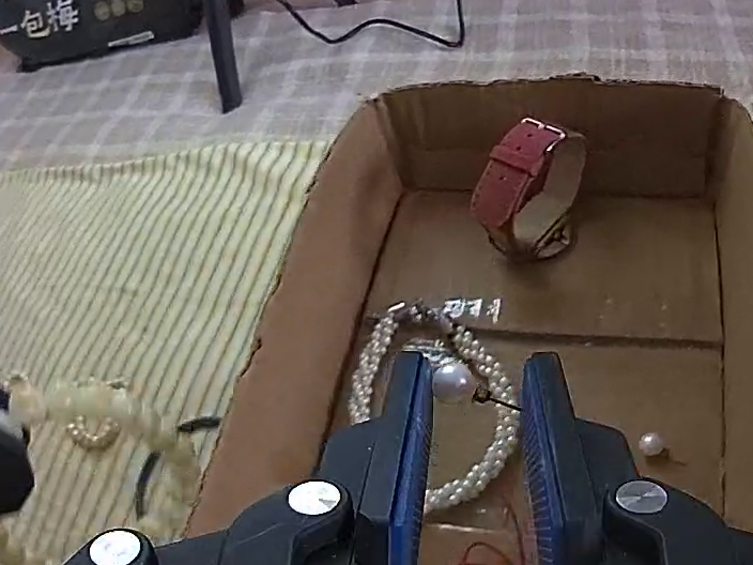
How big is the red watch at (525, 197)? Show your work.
Real span ≈ 5.9 cm
Endpoints: (515, 259), (538, 119)
Span in pixels = sqrt((538 - 515)^2 + (259 - 119)^2) = 142 px
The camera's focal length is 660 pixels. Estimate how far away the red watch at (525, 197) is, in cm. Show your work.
Distance = focal length * real span / span in pixels = 660 * 5.9 / 142 = 27.4 cm
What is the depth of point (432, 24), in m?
0.446
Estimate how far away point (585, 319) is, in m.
0.264
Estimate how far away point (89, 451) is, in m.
0.256
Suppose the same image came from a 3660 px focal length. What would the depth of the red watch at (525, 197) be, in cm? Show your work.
Distance = focal length * real span / span in pixels = 3660 * 5.9 / 142 = 152.1 cm
